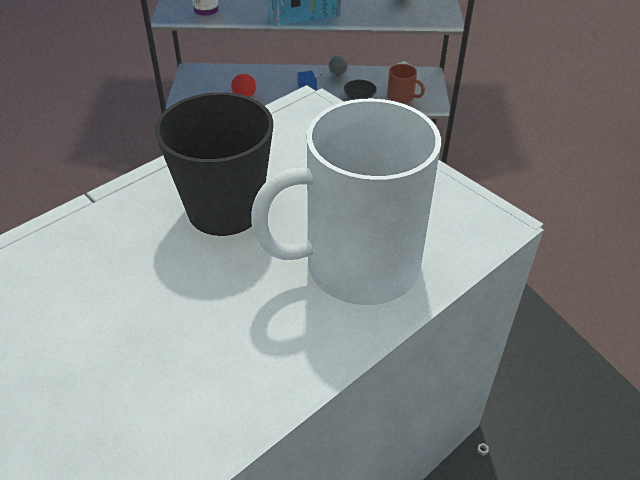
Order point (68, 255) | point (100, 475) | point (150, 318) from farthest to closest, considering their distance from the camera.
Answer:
1. point (68, 255)
2. point (150, 318)
3. point (100, 475)

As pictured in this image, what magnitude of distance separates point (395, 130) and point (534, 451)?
39.8 cm

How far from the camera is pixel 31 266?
465mm

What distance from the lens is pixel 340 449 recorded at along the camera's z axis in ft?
1.472

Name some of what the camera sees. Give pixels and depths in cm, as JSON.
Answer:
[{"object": "mug", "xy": [358, 210], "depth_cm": 38.5}]

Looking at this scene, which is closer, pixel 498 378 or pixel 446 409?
pixel 446 409

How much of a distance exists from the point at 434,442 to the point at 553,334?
0.242 metres

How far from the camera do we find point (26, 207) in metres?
1.982

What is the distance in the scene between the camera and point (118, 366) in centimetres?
40.8

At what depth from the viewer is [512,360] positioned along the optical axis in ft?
2.440

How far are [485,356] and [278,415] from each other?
24.2 cm

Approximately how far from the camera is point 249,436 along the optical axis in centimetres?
37.6

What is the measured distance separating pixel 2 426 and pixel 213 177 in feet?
0.616

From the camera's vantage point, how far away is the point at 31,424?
38.1cm

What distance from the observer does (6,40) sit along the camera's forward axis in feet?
8.703

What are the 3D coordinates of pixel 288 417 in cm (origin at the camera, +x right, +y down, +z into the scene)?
(-1.8, 10.0, 38.5)

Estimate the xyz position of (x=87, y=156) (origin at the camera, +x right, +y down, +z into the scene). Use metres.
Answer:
(-0.728, -0.261, 2.150)

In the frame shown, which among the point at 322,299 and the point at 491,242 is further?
the point at 491,242
